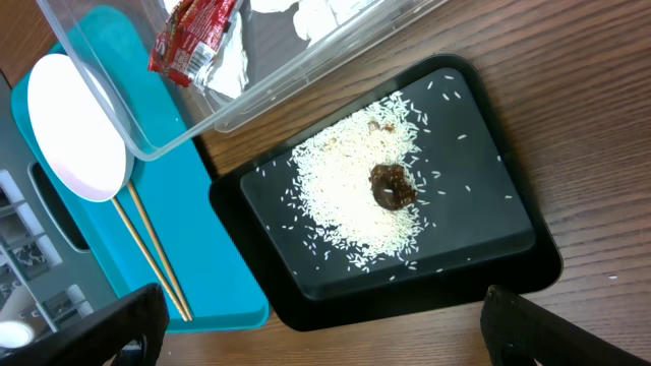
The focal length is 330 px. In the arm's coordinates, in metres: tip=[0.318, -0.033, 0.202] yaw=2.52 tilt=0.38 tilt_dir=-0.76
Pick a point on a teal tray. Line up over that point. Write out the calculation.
Teal tray: pixel (229, 304)
Spot straight below the gripper: (417, 138)
Gap right in the picture ≈ -0.221 m
Gap up in the picture ≈ -0.254 m
Picture right, in the arm's axes = (cos(yaw), sin(yaw)) = (cos(2.52), sin(2.52)) = (-0.813, 0.582)
Picture up, in the arm's axes = (-sin(yaw), cos(yaw)) = (-0.582, -0.813)
Move = gap right × picture right + gap up × picture up = -0.221 × (-0.813, 0.582) + (-0.254) × (-0.582, -0.813) = (0.328, 0.078) m
Target = tip + move = (0.318, -0.033) + (0.328, 0.078) = (0.646, 0.045) m
Distance to move = √(0.328² + 0.078²) = 0.337 m
Already lined up (within 0.02 m)? 0.337 ≥ 0.02, so no
